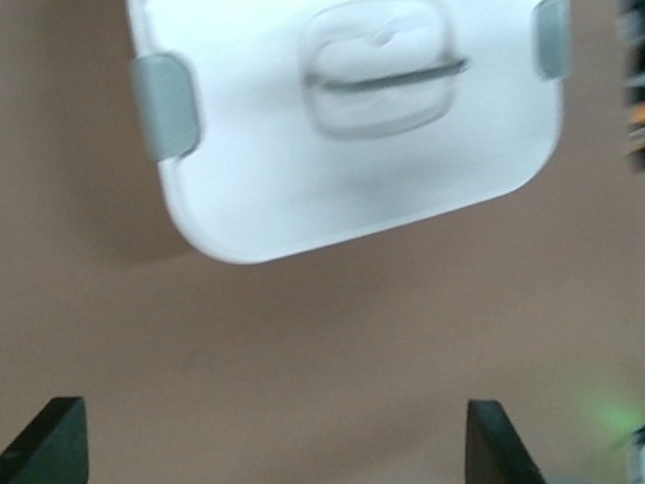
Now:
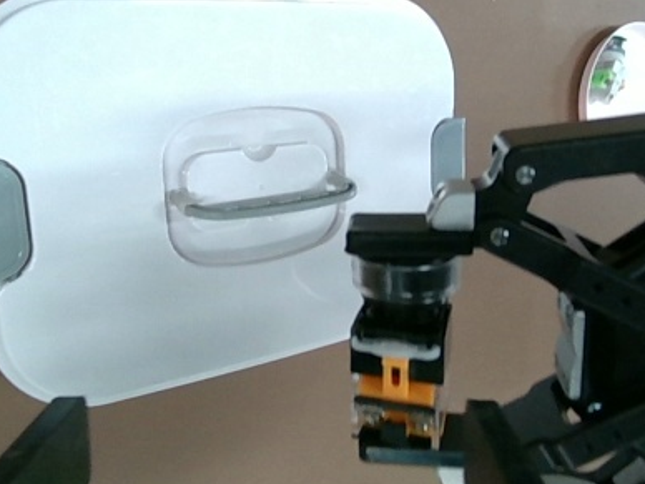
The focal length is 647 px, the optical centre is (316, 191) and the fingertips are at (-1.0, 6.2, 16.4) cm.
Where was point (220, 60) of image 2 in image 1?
out of view
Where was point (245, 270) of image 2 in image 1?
[376, 142]
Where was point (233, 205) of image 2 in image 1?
[361, 84]
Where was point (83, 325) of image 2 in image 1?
[250, 189]
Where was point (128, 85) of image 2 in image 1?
out of view
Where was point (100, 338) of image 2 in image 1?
[265, 200]
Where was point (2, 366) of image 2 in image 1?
[185, 229]
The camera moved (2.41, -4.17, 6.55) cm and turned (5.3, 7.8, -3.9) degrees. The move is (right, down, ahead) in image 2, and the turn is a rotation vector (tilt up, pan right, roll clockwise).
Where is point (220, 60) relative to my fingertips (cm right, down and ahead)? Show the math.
Match in image 1: out of view, so can't triangulate
Estimated depth ≈ 38.0 cm
Right of the camera = (x − centre x) × depth / focal length = (220 − 316) × 38.0 / 647 = -5.6 cm
Down from the camera = (y − centre y) × depth / focal length = (60 − 191) × 38.0 / 647 = -7.7 cm
Offset = (right, down, depth) − fingertips = (-5.6, -7.7, 38.0) − (-1.0, 6.2, 16.4) = (-4.6, -13.9, 21.6) cm
Between the fingers? no
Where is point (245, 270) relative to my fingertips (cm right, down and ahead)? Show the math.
Match in image 1: (376, 142)
Lens distortion: small
Corrected for the turn = (376, 142) rotated by (-5.3, -7.8, 3.9) degrees = (289, 203)
Disparity in y = 203 − 270 = -67 px
Pixels from centre = 203 − 191 = 12 px
Depth = (focal length × move down − pixels from centre × move ahead) / disparity = (647 × (-4.17) − 12 × 6.55) / (-67) = (-2697.99 − 78.6) / (-67) = -2776.59 / (-67) = 41.4 cm
Right of the camera = (x − centre x) × depth / focal length = (245 − 316) × 41.4 / 647 = -4.5 cm
Down from the camera = (y − centre y) × depth / focal length = (270 − 191) × 41.4 / 647 = 5.1 cm
Offset = (right, down, depth) − fingertips = (-4.5, 5.1, 41.4) − (-1.0, 6.2, 16.4) = (-3.5, -1.1, 25.0) cm
Between the fingers? no
